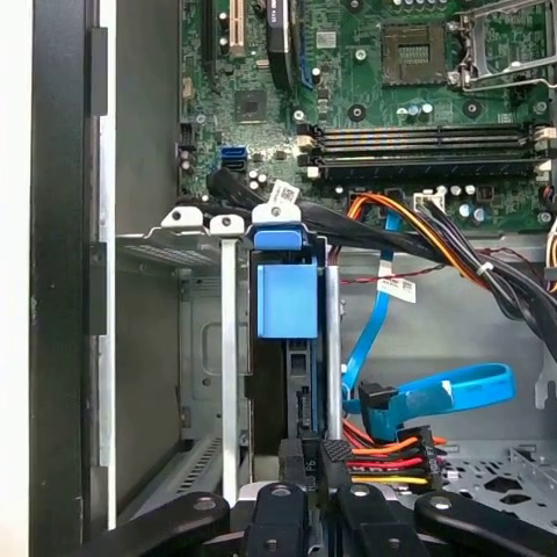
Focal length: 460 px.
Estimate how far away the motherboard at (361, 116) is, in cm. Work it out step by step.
Physical size ≈ 24.2 cm
Edge pixels: (181, 116), (549, 116)
Size in the image = 549 - 181 = 368 px
Depth = focal length · physical size / size in the image = 460 · 24.2 / 368 = 30.2 cm
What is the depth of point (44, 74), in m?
0.15
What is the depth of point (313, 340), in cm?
16.9
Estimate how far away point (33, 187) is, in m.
0.15
